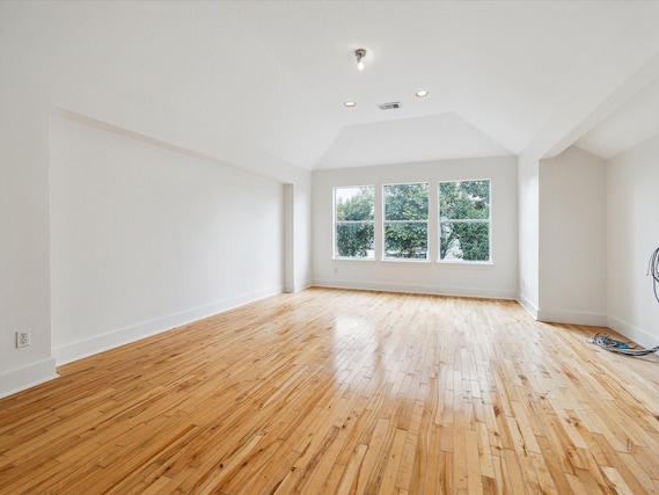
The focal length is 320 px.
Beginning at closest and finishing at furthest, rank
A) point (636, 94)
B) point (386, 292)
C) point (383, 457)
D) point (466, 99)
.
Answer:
point (383, 457), point (636, 94), point (466, 99), point (386, 292)

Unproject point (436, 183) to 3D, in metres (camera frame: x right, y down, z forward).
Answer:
(2.08, -1.24, 6.27)

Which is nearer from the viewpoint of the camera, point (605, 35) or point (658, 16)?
point (658, 16)

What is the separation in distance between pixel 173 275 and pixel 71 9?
2649 mm

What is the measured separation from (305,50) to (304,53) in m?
0.07

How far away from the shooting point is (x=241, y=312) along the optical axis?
4.79 metres

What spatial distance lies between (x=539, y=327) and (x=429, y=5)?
3.76 meters

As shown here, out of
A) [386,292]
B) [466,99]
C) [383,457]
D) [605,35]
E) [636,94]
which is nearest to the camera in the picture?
[383,457]

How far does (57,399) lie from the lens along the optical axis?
2.23 meters

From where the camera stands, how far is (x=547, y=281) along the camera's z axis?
432 centimetres

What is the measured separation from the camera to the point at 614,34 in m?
2.08

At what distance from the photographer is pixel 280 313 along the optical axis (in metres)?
4.73

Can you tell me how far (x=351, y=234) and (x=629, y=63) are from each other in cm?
523

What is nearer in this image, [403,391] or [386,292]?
[403,391]

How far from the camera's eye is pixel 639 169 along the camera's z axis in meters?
3.35

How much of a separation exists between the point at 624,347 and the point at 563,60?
111 inches

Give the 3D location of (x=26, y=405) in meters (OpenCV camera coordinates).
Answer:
(-2.04, 1.06, 2.16)

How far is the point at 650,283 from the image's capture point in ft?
10.4

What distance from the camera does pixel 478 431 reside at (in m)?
1.86

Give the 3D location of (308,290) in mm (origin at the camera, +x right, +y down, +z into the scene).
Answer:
(-437, 904, 6741)

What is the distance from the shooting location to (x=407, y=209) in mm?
6546

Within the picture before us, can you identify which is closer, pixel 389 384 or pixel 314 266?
pixel 389 384

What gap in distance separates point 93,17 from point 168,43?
596 mm
